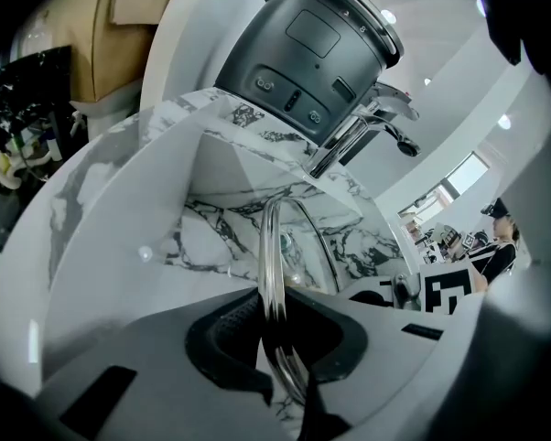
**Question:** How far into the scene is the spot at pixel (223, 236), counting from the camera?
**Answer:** around 23.2 centimeters

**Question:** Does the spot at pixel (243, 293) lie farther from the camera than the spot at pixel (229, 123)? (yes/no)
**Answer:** no

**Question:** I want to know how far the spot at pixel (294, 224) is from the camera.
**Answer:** around 33.0 centimeters

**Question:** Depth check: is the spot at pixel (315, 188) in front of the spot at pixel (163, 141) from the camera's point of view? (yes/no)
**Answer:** no

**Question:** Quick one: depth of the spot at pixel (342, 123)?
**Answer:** around 19.0 centimeters

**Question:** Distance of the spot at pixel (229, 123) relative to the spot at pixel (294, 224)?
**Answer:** around 24.9 centimeters

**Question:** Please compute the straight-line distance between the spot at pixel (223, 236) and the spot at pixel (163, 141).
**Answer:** around 18.8 centimeters

